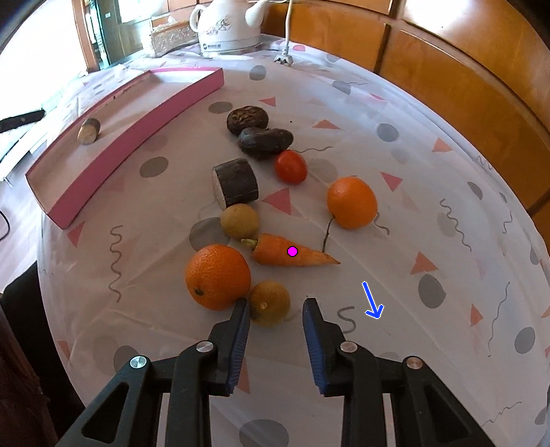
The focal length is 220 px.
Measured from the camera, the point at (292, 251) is 15 cm away.
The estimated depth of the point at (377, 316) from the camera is 14 cm.
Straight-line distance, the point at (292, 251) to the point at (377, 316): 8 cm.
